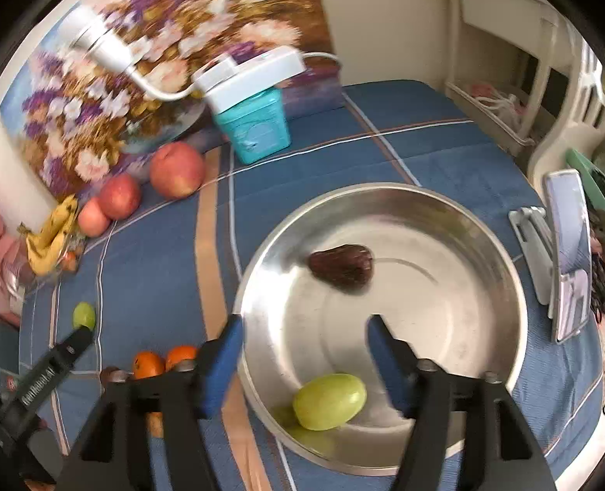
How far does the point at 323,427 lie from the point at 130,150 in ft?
1.401

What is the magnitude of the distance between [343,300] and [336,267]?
0.030 m

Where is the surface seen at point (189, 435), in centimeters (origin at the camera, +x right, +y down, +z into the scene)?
(-2.9, 4.7, 4.0)

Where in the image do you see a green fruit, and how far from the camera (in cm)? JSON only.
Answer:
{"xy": [329, 401], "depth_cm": 12.3}

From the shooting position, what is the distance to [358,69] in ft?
1.090

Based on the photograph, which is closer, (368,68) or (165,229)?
(165,229)

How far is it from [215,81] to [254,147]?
9.6 cm

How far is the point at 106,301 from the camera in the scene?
0.233 m

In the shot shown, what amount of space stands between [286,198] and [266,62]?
0.155 meters

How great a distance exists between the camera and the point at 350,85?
1.171 ft

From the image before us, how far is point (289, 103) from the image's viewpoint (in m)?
0.299

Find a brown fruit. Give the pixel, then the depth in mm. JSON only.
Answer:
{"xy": [342, 269], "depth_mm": 173}

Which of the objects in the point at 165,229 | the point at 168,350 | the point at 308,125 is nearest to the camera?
the point at 168,350

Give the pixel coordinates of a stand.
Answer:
[569, 255]

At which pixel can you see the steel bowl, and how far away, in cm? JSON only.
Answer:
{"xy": [499, 259], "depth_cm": 14.3}

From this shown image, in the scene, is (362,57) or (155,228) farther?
(362,57)

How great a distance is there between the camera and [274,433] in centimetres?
11.8

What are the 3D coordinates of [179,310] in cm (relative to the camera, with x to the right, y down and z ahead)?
(-12.2, 6.3, 20.6)

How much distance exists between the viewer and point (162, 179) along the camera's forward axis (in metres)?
0.245

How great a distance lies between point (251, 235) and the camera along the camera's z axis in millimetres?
224

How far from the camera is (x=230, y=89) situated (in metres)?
0.203
